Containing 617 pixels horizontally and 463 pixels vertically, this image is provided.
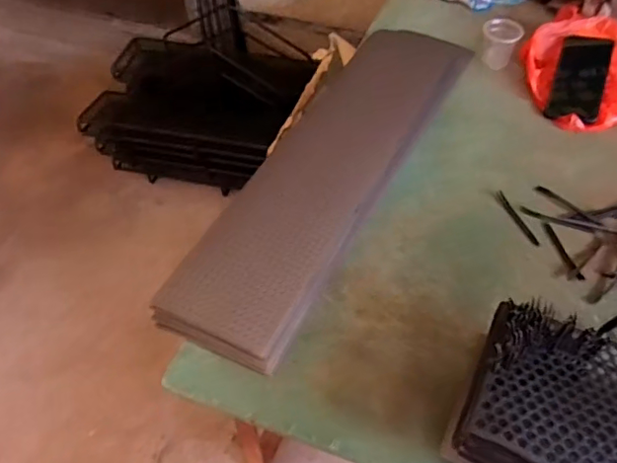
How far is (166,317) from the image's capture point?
60.6 cm

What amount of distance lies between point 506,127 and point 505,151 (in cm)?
4.4

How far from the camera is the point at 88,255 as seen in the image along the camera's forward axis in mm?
1346

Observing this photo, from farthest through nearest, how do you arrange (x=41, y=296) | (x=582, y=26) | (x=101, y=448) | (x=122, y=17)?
(x=122, y=17) > (x=41, y=296) > (x=101, y=448) > (x=582, y=26)

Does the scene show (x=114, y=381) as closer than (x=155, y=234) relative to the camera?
Yes

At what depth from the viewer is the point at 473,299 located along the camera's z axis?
630 mm

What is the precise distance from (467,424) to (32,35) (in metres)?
1.80

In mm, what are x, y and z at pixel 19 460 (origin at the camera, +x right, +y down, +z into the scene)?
(-537, 426, 1092)

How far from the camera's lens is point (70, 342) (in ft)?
4.02

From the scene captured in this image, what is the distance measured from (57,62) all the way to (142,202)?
0.64 meters

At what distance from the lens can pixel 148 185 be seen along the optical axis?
150.8 centimetres

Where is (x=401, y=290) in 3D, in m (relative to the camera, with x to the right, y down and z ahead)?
(0.109, 0.068, 0.639)

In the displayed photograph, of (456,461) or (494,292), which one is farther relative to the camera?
(494,292)

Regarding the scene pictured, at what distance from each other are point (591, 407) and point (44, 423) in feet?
3.38

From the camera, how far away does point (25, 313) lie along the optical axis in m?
1.29

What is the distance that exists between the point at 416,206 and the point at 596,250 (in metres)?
0.22

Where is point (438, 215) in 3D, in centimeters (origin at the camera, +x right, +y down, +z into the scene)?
(16.7, -2.0, 69.4)

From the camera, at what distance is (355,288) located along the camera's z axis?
25.23 inches

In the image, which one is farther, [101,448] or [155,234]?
[155,234]

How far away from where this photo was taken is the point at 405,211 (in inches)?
27.51

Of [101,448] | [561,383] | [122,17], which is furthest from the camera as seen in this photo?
[122,17]

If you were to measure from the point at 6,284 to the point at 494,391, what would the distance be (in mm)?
1220

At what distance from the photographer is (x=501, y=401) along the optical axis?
1.536 ft
